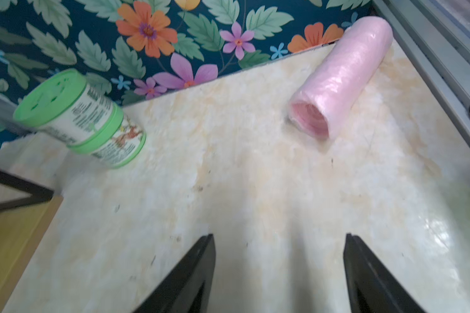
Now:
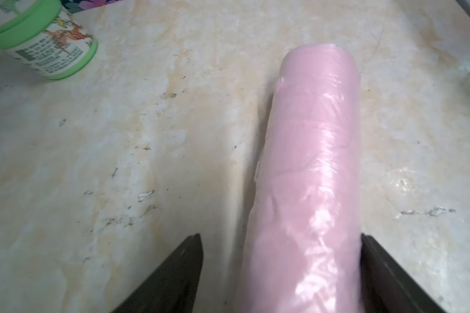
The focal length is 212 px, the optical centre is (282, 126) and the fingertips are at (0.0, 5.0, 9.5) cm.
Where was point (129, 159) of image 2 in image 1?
[164, 248]
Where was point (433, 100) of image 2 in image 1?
[417, 210]
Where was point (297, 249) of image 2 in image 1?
out of view
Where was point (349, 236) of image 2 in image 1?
out of view
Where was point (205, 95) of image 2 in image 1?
[225, 190]
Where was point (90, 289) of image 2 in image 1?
out of view
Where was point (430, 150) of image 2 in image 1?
[413, 264]
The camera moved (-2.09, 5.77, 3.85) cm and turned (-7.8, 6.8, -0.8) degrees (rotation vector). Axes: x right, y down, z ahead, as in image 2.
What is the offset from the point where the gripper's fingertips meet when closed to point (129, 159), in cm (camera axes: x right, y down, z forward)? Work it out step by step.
In image 1: (164, 248)
Lens distortion: small, but non-square pixels can throw off triangulation
Estimated depth ≈ 16.4 cm
Right of the camera ≈ -11.8 cm
Down from the camera ≈ 2.4 cm
From the fingertips = (right, down, depth) − fingertips = (-11.8, 2.4, 16.4) − (0.0, 5.0, 9.5) = (-11.8, -2.6, 6.9) cm
Between the fingers? no
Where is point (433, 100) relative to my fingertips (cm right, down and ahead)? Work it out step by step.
In image 1: (417, 210)
Lens distortion: small, but non-square pixels can throw off triangulation
Estimated depth ≈ 15.1 cm
Right of the camera = (x − centre x) × depth / focal length = (433 − 282) × 15.1 / 212 = 10.8 cm
Down from the camera = (y − centre y) × depth / focal length = (100 − 126) × 15.1 / 212 = -1.9 cm
From the fingertips = (right, down, depth) − fingertips = (10.8, -1.9, 15.1) − (0.0, 5.0, 9.5) = (10.8, -6.9, 5.6) cm
Between the fingers? no
